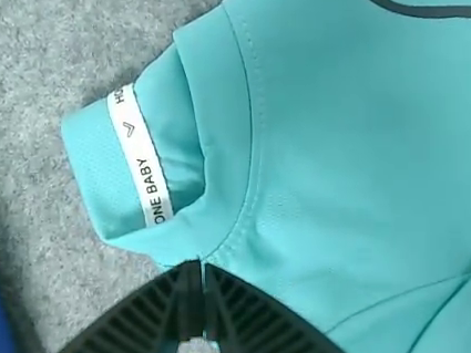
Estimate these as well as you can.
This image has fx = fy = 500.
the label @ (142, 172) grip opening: 0.4 in
